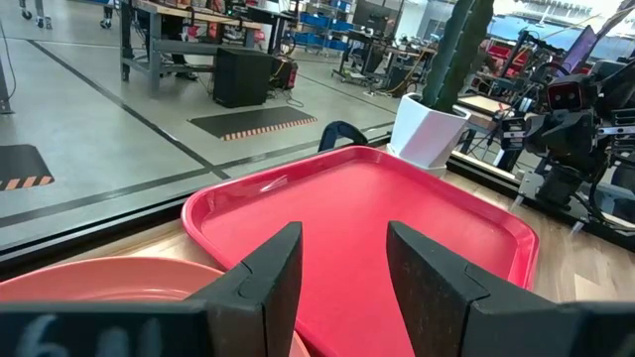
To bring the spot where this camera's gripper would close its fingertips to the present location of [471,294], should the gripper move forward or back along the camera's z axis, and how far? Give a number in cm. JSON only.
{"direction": "back", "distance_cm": 4.8}

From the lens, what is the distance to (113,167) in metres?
1.95

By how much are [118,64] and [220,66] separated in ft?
5.00

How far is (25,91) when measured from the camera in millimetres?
2560

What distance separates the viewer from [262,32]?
3.51 meters

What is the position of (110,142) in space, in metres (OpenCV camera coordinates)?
(-1.443, -0.271, 2.199)

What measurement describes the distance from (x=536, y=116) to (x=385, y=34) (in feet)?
16.07

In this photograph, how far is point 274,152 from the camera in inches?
105.24

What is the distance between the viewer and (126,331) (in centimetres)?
3.6

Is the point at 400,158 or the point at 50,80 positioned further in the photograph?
the point at 50,80

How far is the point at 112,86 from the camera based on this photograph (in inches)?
123.05

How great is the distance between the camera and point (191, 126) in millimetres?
2732

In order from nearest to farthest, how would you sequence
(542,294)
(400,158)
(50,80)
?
(542,294), (400,158), (50,80)

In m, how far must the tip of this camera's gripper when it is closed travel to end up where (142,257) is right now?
0.23

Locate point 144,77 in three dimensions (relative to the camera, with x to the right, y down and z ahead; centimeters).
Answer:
(-198.1, -117.1, 360.1)

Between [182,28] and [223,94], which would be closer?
[182,28]

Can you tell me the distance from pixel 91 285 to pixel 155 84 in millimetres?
3400

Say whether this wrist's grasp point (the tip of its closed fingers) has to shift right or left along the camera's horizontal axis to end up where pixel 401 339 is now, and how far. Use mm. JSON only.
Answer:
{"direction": "right", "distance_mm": 64}

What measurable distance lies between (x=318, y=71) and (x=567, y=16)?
333.5 centimetres

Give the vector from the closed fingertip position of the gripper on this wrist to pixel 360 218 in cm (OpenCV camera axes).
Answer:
(4.8, 3.3, 34.5)

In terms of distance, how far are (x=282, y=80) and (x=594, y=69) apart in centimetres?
384.2

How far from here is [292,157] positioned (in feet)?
8.76

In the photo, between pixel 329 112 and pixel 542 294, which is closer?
pixel 542 294

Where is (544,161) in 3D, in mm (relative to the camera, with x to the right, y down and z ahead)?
(454, -41, 644)

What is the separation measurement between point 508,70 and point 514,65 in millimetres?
66

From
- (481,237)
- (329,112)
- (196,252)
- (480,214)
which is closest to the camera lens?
(196,252)

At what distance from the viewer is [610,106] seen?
0.50m
